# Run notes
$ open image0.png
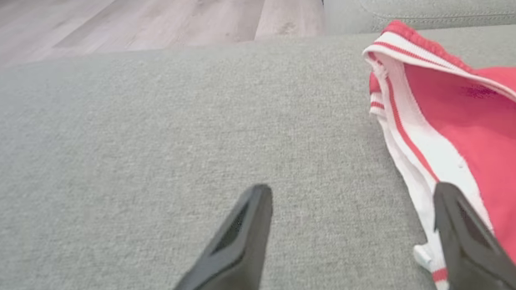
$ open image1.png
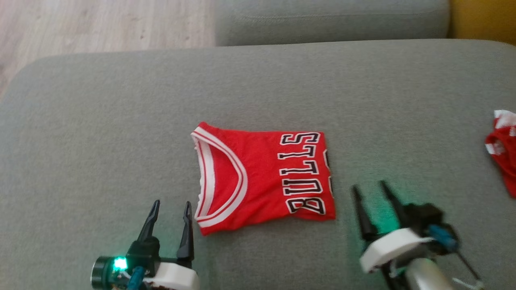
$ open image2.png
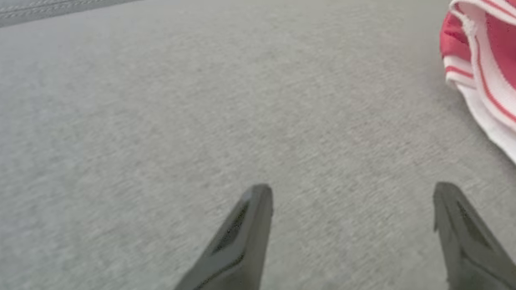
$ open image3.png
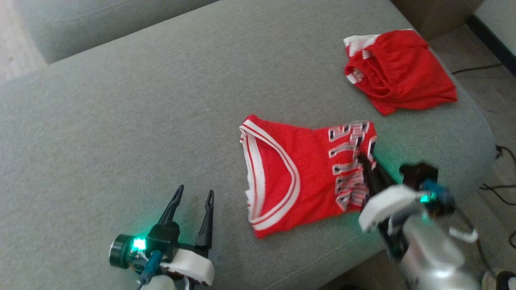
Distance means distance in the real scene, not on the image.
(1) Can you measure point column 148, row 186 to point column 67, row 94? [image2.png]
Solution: 7.6 cm
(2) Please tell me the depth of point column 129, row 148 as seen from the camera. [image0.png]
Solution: 26.0 cm
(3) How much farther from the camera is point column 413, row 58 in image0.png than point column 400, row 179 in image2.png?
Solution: 4.6 cm
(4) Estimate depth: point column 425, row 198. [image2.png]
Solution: 14.0 cm
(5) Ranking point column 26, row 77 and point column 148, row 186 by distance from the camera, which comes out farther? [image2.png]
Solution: Point column 26, row 77
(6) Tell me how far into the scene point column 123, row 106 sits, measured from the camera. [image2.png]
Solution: 18.8 cm
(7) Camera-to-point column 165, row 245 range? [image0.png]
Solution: 19.0 cm
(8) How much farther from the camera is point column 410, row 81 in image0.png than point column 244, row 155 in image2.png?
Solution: 4.5 cm
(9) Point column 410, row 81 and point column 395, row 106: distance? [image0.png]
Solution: 1.6 cm
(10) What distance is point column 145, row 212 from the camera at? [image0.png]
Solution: 21.0 cm
